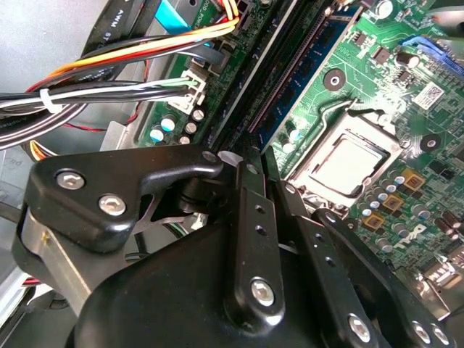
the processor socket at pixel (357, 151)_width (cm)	5.5
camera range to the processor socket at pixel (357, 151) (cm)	17.2
